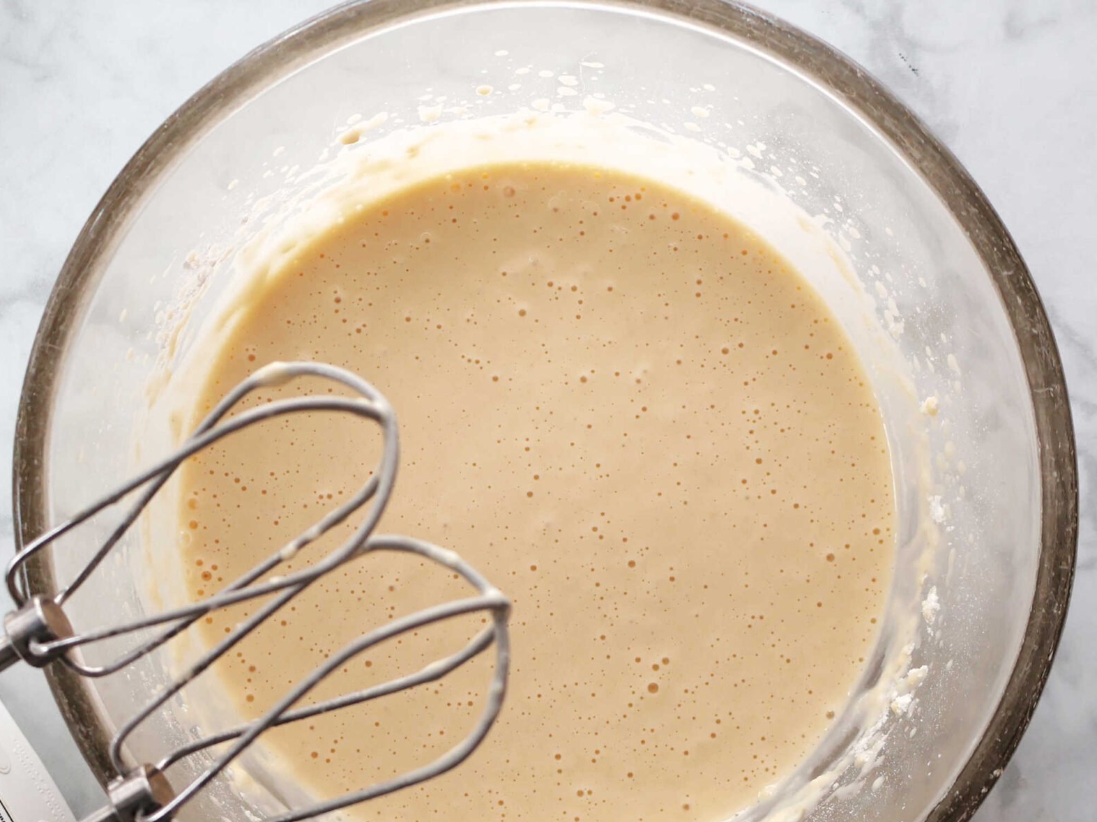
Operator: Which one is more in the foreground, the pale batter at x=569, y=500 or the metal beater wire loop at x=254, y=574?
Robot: The metal beater wire loop
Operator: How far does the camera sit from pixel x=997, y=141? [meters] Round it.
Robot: 0.50 m
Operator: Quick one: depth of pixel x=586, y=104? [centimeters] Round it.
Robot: 47 cm
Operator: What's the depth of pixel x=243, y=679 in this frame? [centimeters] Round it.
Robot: 48 cm
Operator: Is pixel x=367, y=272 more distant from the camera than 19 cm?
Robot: Yes
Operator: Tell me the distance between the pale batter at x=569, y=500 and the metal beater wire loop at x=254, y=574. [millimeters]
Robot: 150 mm
